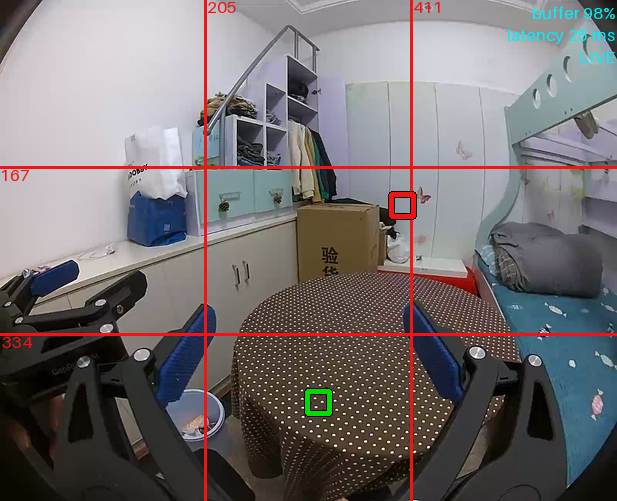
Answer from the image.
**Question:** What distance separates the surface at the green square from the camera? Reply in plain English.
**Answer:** About 0.25 metres.

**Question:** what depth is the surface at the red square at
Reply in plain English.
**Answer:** It's roughly 1.81 metres from the lens.

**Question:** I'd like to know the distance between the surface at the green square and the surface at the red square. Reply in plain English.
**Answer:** My estimate is 1.79 metres.

